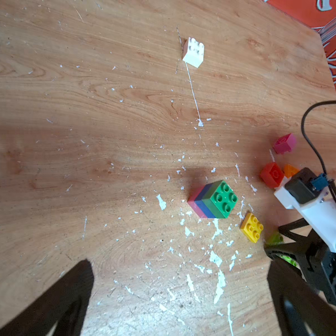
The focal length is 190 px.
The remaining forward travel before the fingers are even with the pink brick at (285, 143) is 28.0 centimetres.
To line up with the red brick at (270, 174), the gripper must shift right.
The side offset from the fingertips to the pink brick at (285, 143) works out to 20.5 centimetres to the right.
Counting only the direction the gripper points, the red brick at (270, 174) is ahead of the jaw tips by 22.9 centimetres.
